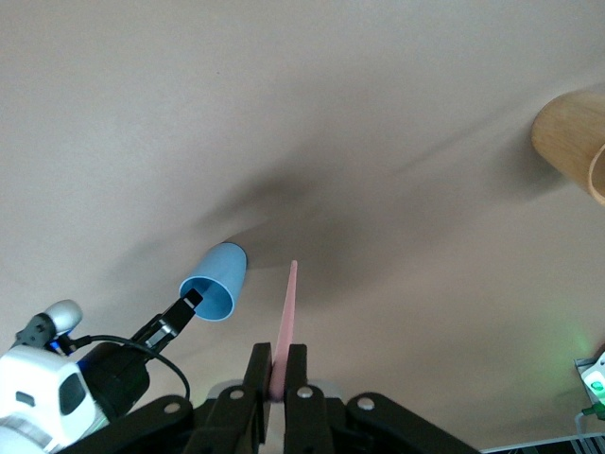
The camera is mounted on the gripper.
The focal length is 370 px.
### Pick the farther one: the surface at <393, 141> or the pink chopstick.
surface at <393, 141>

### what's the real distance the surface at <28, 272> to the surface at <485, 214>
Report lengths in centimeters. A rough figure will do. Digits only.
75

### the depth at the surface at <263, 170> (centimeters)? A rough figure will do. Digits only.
49

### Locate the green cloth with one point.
not visible

